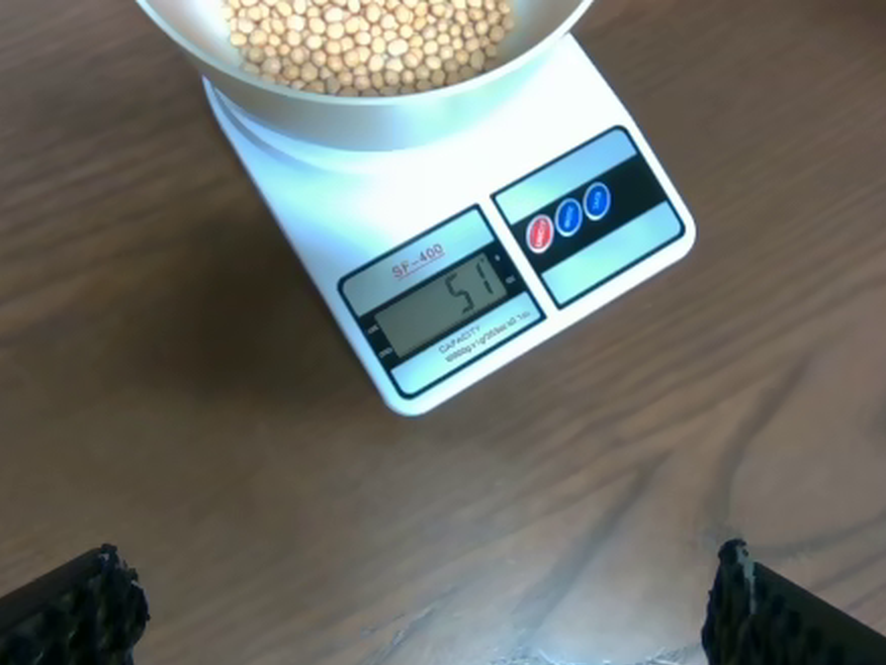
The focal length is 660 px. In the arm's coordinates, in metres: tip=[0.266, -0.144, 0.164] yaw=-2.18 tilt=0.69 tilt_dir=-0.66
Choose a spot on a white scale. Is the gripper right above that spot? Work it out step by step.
White scale: pixel (474, 283)
Going straight down, the gripper lands at: (408, 549)
Error right in the image ≈ 0.025 m
Error up in the image ≈ 0.106 m
Image right, in the arm's axes = (cos(yaw), sin(yaw)) = (cos(-2.18), sin(-2.18)) = (-0.572, -0.820)
Image up, in the arm's axes = (-sin(yaw), cos(yaw)) = (0.820, -0.572)
Move = error right × image right + error up × image up = 0.025 × (-0.572, -0.820) + 0.106 × (0.820, -0.572) = (0.073, -0.081) m
Goal = tip + move = (0.266, -0.144) + (0.073, -0.081) = (0.339, -0.225) m
Distance to move = √(0.073² + (-0.081)²) = 0.109 m
Lined up (within 0.02 m)? 0.109 ≥ 0.02, so no
